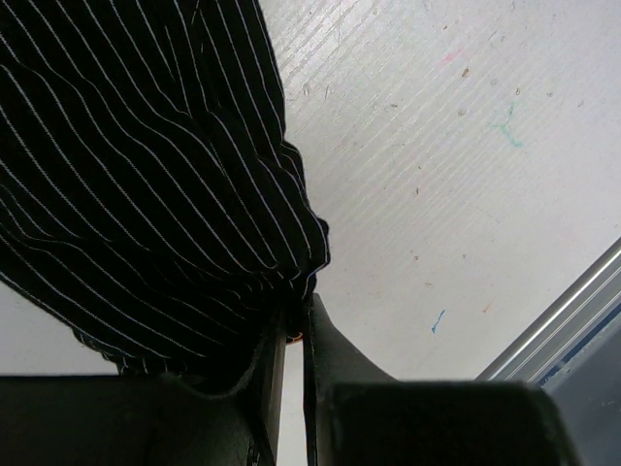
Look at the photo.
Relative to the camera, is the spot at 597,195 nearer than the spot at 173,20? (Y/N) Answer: N.
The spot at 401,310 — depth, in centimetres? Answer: 20.0 cm.
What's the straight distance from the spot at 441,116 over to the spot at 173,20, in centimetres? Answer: 10.3 cm.
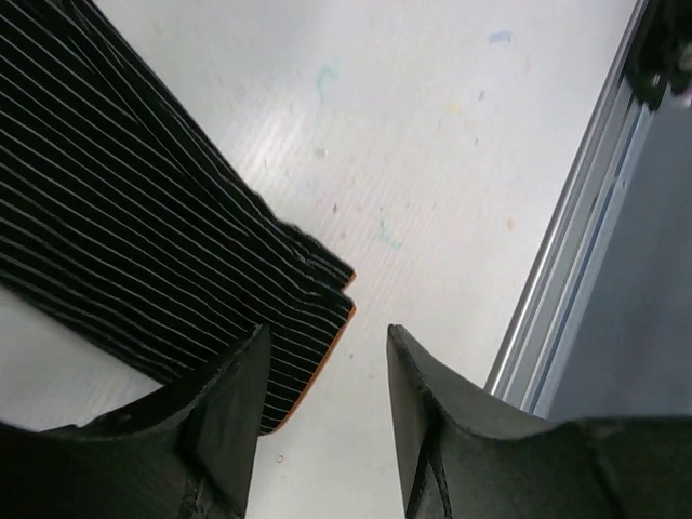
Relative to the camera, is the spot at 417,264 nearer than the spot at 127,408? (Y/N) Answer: N.
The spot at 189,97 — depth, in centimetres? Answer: 17.4 cm.
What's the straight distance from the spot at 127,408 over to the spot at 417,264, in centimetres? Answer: 20.7 cm.
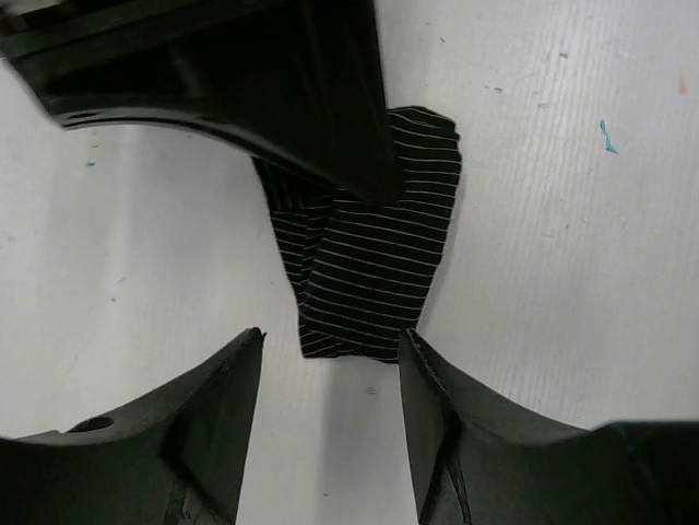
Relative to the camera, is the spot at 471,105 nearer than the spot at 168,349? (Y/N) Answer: Y.
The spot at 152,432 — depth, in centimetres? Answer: 6.5 cm.
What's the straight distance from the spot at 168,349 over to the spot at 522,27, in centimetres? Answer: 24.3 cm.
